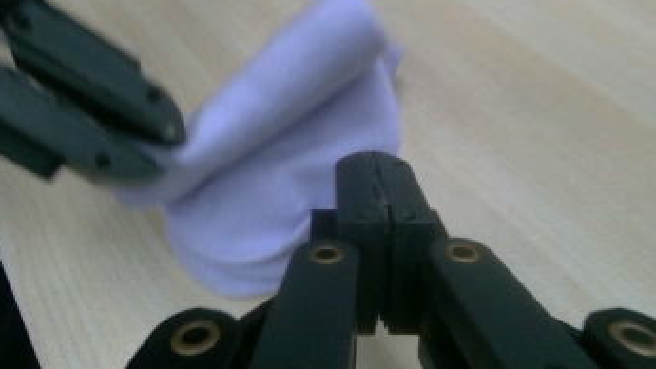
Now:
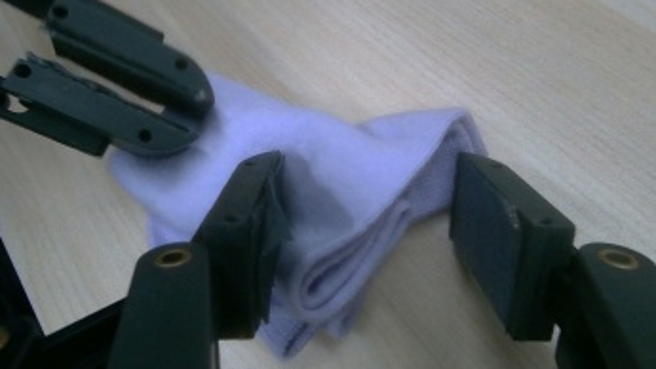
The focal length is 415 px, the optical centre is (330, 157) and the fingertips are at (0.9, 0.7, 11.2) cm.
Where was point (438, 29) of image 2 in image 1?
[433, 81]
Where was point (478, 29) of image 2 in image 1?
[467, 84]
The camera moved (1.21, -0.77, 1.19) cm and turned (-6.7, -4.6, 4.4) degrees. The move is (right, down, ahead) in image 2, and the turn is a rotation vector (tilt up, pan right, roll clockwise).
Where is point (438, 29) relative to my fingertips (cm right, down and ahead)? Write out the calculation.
Match in image 1: (433, 81)
Lens distortion: small
Corrected for the turn = (433, 81) rotated by (6.7, 4.6, -4.4) degrees = (464, 18)
Disparity in x = 464 - 438 = 26 px
Pixels from centre = 464 - 330 = 134 px
Depth = (focal length * move right - pixels from centre * move ahead) / disparity = (415 * 1.21 - 134 * 1.19) / 26 = (502.15 - 159.46) / 26 = 342.69 / 26 = 13.2 cm
Right of the camera = (x - centre x) * depth / focal length = (438 - 330) * 13.2 / 415 = 3.4 cm
Down from the camera = (y - centre y) * depth / focal length = (29 - 157) * 13.2 / 415 = -4.1 cm
Offset = (right, down, depth) - fingertips = (3.4, -4.1, 13.2) - (0.9, 0.7, 11.2) = (2.5, -4.8, 2.0) cm
Between the fingers? no
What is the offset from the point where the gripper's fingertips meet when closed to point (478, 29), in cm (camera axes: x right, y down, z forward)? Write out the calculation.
Match in image 1: (467, 84)
Lens distortion: small
Corrected for the turn = (467, 84) rotated by (6.7, 4.6, -4.4) degrees = (501, 17)
Disparity in x = 501 - 478 = 23 px
Pixels from centre = 501 - 330 = 171 px
Depth = (focal length * move right - pixels from centre * move ahead) / disparity = (415 * 1.21 - 171 * 1.19) / 23 = (502.15 - 203.49) / 23 = 298.66 / 23 = 13.0 cm
Right of the camera = (x - centre x) * depth / focal length = (478 - 330) * 13.0 / 415 = 4.6 cm
Down from the camera = (y - centre y) * depth / focal length = (29 - 157) * 13.0 / 415 = -4.0 cm
Offset = (right, down, depth) - fingertips = (4.6, -4.0, 13.0) - (0.9, 0.7, 11.2) = (3.7, -4.7, 1.8) cm
Between the fingers? no
